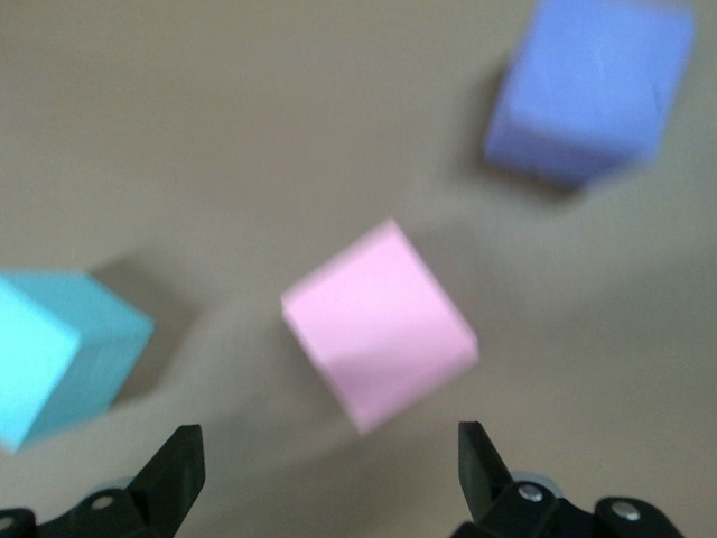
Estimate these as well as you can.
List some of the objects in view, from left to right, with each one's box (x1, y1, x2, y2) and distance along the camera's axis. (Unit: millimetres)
cyan cube: [0, 272, 153, 453]; 195 mm
pink cube: [282, 221, 478, 433]; 176 mm
cyan cube: [484, 0, 696, 186]; 170 mm

